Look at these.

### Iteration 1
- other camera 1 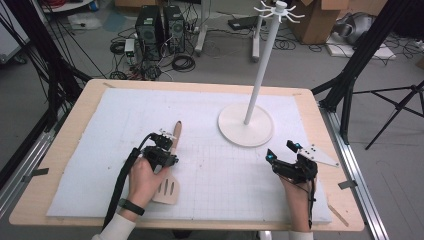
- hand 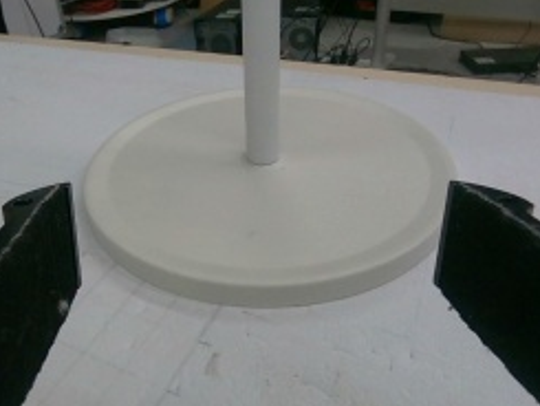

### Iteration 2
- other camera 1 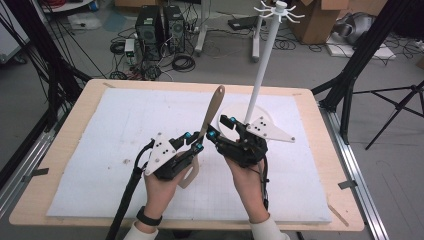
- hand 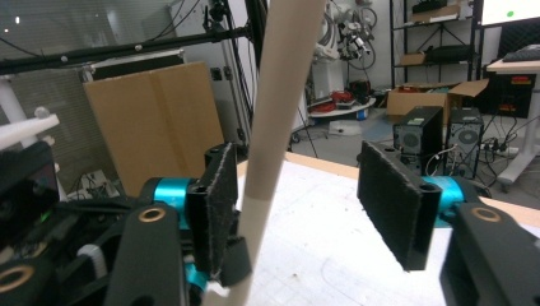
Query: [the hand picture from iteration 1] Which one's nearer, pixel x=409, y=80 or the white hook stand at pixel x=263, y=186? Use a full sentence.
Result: Of pixel x=409, y=80 and the white hook stand at pixel x=263, y=186, nearest the camera position is the white hook stand at pixel x=263, y=186.
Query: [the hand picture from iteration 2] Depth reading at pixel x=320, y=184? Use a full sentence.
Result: Measured from the camera, pixel x=320, y=184 is 54.4 centimeters away.
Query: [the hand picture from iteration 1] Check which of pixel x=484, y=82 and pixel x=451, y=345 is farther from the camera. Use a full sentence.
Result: As for pixel x=484, y=82 and pixel x=451, y=345, the farther away is pixel x=484, y=82.
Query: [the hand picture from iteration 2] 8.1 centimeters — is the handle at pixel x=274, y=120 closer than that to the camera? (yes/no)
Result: no
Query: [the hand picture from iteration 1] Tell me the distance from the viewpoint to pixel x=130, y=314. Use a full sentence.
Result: The camera sees pixel x=130, y=314 at a depth of 19.8 centimeters.
